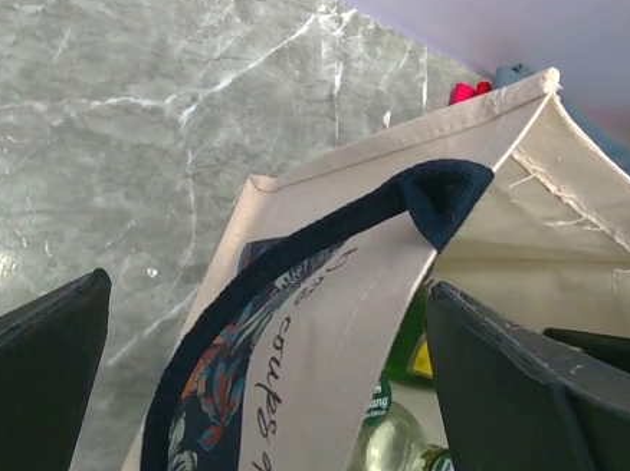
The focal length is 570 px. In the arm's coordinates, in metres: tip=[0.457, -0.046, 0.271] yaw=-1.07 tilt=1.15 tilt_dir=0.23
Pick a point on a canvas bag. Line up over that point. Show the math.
Canvas bag: pixel (563, 247)
Spot straight below the gripper: (81, 313)
Offset right in the picture ≈ 0.204 m
Offset up in the picture ≈ 0.035 m
Picture right, in the arm's axes = (cos(yaw), sin(yaw)) = (cos(-1.07), sin(-1.07)) = (0.480, -0.877)
Picture up, in the arm's axes = (-sin(yaw), cos(yaw)) = (0.877, 0.480)
Move = offset right * picture right + offset up * picture up = 0.204 * (0.480, -0.877) + 0.035 * (0.877, 0.480) = (0.129, -0.162) m
New position = tip + move = (0.457, -0.046) + (0.129, -0.162) = (0.586, -0.208) m
Distance to move = sqrt(0.129^2 + (-0.162)^2) = 0.207 m
Lined up before moving (within 0.02 m)? 0.207 >= 0.02, so no
